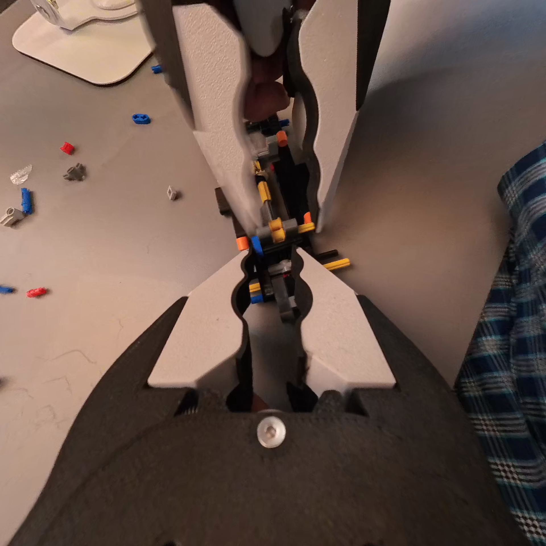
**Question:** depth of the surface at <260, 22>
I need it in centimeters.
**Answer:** 10.7 centimeters.

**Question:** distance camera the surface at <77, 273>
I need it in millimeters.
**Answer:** 172 millimeters.

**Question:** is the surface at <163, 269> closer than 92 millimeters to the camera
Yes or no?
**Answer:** No.

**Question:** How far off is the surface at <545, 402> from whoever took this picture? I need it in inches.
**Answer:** 4.4 inches.

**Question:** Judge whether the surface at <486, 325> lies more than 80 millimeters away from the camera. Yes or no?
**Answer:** Yes.

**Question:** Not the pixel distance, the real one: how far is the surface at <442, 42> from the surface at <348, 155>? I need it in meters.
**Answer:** 0.149 meters.

